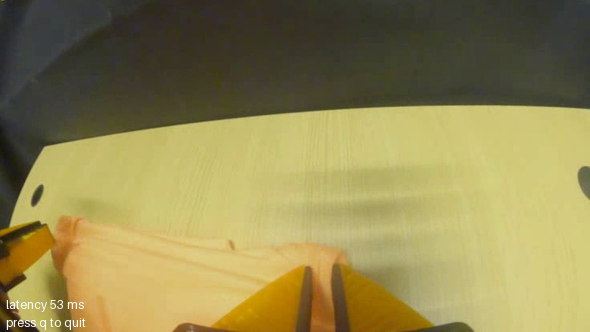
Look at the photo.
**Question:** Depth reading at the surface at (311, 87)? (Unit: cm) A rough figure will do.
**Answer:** 28 cm.

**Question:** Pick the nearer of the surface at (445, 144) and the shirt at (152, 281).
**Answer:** The shirt at (152, 281).

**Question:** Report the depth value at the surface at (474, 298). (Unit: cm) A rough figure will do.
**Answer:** 13 cm.

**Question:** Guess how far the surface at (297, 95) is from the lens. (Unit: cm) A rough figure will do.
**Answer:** 29 cm.

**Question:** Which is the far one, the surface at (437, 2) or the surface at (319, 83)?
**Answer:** The surface at (319, 83).

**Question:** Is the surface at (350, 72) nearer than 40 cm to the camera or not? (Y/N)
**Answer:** Y.

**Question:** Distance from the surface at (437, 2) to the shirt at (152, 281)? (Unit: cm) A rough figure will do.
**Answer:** 40 cm.

